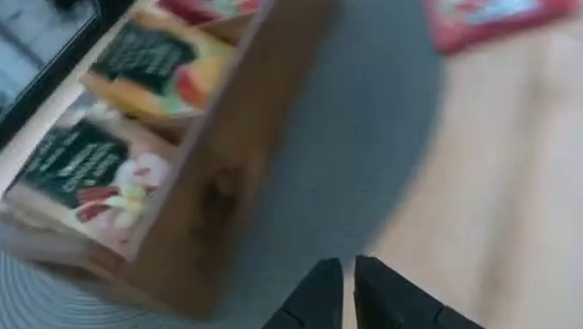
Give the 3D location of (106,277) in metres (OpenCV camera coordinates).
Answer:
(-0.072, 0.044, 0.161)

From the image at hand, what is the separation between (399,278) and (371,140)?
0.114 meters

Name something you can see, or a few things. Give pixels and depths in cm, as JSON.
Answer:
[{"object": "tray", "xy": [238, 152], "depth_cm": 21.2}]

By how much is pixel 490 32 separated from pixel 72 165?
0.206 m

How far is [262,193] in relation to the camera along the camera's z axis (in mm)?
206

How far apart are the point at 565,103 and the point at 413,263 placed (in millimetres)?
87

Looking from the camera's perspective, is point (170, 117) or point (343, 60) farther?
point (343, 60)

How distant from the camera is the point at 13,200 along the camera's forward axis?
0.578ft

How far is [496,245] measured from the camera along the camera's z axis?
0.136 meters

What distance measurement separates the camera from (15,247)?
0.586ft

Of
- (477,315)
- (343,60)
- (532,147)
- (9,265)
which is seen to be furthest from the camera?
(9,265)

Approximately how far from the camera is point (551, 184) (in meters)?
0.140

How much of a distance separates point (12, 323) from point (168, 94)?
163 millimetres

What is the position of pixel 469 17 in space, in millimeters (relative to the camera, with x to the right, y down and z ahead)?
(92, -76, 216)

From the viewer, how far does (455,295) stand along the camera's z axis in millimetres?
132

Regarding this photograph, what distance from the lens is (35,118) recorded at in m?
0.444

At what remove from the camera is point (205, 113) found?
19.4cm

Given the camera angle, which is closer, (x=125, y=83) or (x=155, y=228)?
(x=155, y=228)
